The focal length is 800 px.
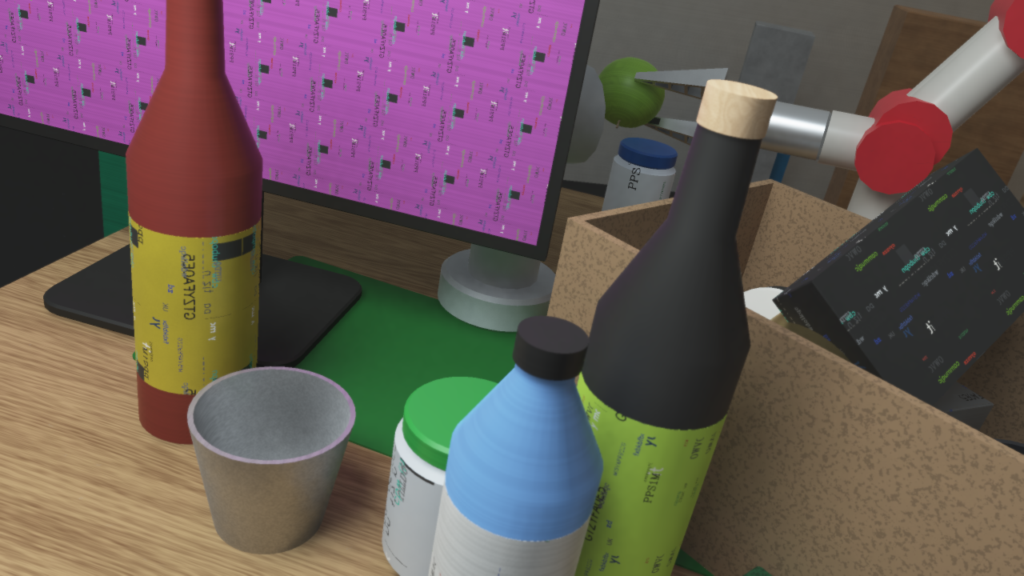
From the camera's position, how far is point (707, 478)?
0.49 metres

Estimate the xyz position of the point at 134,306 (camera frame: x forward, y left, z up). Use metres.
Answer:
(0.497, 0.235, -0.012)

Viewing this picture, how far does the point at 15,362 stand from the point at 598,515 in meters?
0.44

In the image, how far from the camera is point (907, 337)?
0.44 m

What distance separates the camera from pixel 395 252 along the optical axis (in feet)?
2.77

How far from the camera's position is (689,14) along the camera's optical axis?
344.1 cm

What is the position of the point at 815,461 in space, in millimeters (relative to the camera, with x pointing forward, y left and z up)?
(433, -164, -94)

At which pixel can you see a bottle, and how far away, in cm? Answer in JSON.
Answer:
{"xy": [672, 347], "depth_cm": 35.6}

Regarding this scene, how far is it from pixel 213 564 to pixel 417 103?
332 millimetres

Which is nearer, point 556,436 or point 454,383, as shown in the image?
point 556,436

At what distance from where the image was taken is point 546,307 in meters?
0.73

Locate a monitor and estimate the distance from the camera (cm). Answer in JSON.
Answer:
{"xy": [326, 123], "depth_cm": 60.1}

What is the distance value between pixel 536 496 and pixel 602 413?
71mm

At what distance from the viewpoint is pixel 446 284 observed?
0.73m

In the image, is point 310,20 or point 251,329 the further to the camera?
point 310,20

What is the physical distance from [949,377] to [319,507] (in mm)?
363

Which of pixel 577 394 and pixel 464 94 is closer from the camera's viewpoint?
pixel 577 394

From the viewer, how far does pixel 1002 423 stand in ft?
1.95

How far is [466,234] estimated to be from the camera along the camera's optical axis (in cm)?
61.3
